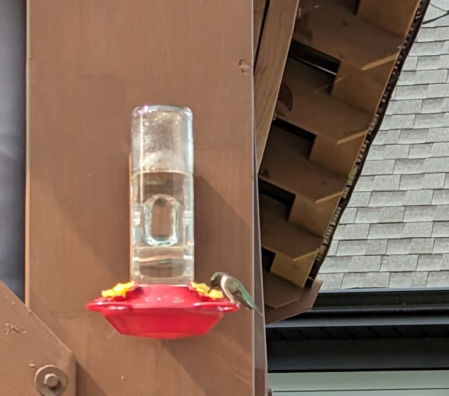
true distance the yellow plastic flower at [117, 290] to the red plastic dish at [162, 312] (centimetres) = 7.4
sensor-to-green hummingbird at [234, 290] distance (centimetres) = 102.4
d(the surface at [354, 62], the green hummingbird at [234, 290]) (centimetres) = 73.2
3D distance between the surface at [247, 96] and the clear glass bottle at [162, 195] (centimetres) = 17.4
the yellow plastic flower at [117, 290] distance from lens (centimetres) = 100.8
